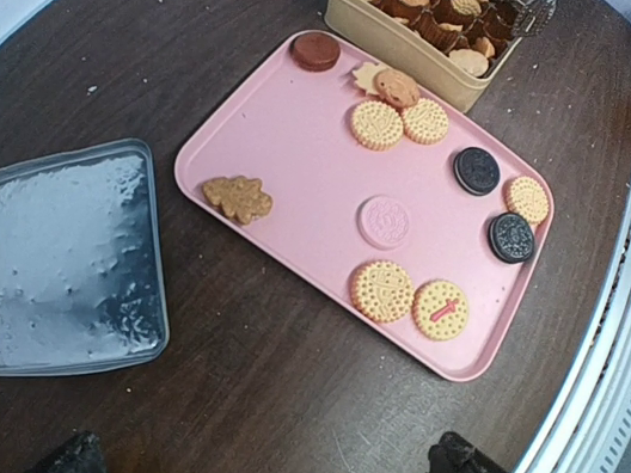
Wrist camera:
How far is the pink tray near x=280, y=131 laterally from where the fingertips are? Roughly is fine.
right: 1 cm
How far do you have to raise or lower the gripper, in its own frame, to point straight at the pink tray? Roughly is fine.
up: 4 cm
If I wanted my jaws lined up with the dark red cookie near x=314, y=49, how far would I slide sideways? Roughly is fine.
right: 4 cm
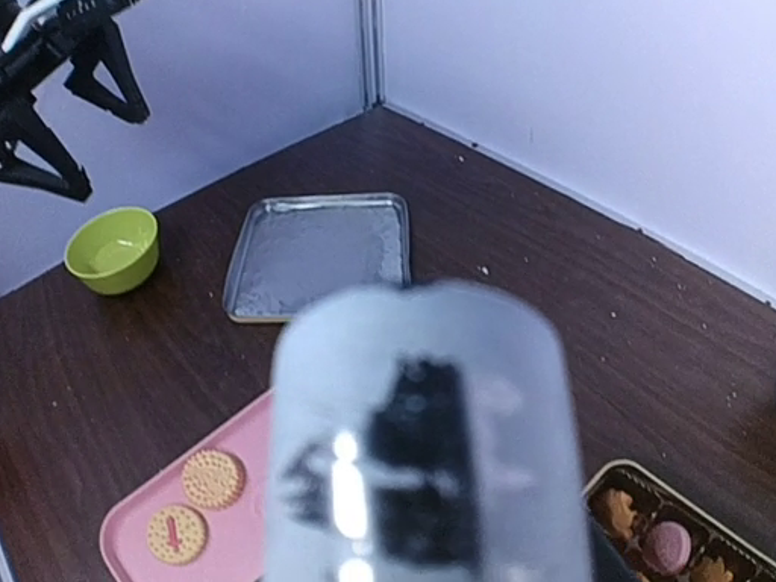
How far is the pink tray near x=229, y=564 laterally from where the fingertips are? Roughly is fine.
left: 15 cm
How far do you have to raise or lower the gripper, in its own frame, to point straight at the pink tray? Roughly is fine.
down: 24 cm
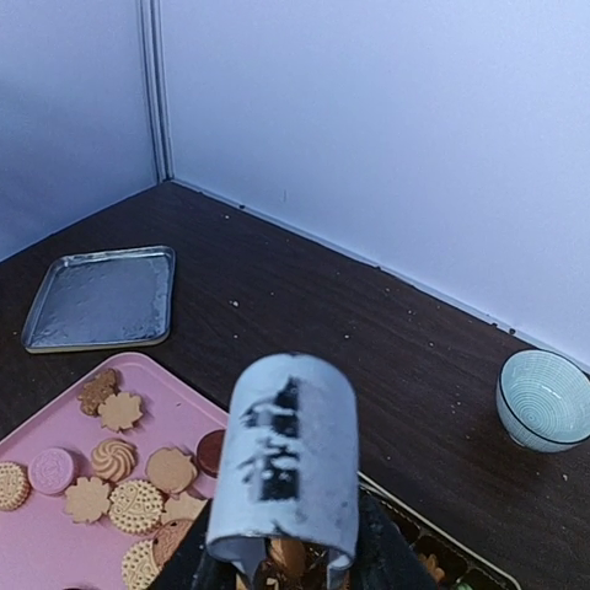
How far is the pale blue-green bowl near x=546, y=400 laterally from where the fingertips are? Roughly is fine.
right: 26 cm
